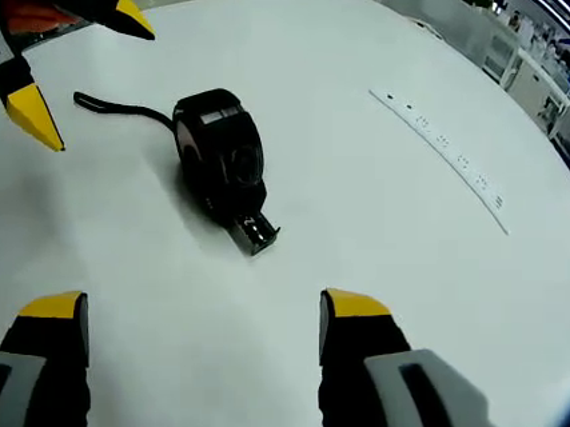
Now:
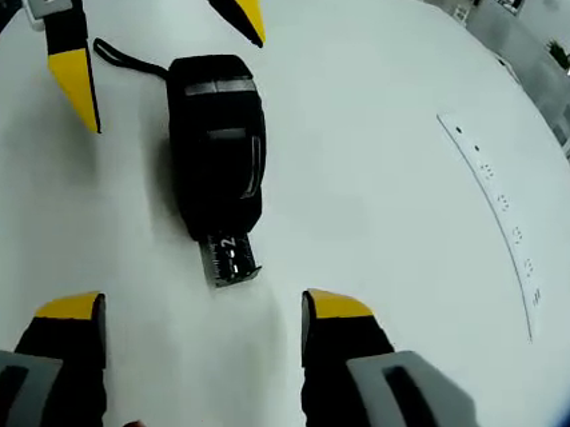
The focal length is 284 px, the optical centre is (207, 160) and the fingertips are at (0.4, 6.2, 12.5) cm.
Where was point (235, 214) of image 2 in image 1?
[248, 199]
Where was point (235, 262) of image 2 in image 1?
[259, 233]
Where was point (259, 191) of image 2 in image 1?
[262, 181]
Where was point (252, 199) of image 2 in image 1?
[259, 185]
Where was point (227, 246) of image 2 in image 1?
[249, 224]
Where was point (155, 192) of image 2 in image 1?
[180, 203]
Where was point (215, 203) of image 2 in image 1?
[231, 195]
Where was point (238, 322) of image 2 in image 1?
[275, 275]
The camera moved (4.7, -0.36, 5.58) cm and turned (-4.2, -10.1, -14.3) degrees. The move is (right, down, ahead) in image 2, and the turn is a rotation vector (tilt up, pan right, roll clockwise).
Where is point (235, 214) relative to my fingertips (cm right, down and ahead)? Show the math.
In image 1: (248, 199)
Lens distortion: small
Corrected for the turn = (248, 199) rotated by (4.2, 10.1, 14.3) degrees = (291, 195)
Parallax in x = 291 - 235 = 56 px
Pixels from centre = 291 - 207 = 84 px
Depth = (focal length × move right - pixels from centre × move ahead) / parallax = (284 × 4.7 - 84 × 5.58) / 56 = (1334.8 - 468.72) / 56 = 866.08 / 56 = 15.5 cm
Right of the camera = (x - centre x) × depth / focal length = (235 - 207) × 15.5 / 284 = 1.5 cm
Down from the camera = (y - centre y) × depth / focal length = (214 - 160) × 15.5 / 284 = 2.9 cm
From the fingertips = (right, down, depth) - fingertips = (1.5, 2.9, 15.5) - (0.4, 6.2, 12.5) = (1.1, -3.3, 3.0) cm
Would closing now pinch that exact spot? no
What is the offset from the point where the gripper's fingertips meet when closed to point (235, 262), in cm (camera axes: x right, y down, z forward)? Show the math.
In image 1: (259, 233)
Lens distortion: small
Corrected for the turn = (259, 233) rotated by (4.2, 10.1, 14.3) degrees = (293, 231)
Parallax in x = 293 - 235 = 58 px
Pixels from centre = 293 - 207 = 86 px
Depth = (focal length × move right - pixels from centre × move ahead) / parallax = (284 × 4.7 - 86 × 5.58) / 58 = (1334.8 - 479.88) / 58 = 854.92 / 58 = 14.7 cm
Right of the camera ≈ 1.5 cm
Down from the camera ≈ 5.6 cm
From the fingertips = (right, down, depth) - fingertips = (1.5, 5.6, 14.7) - (0.4, 6.2, 12.5) = (1.1, -0.6, 2.2) cm
Would closing now pinch that exact spot? no
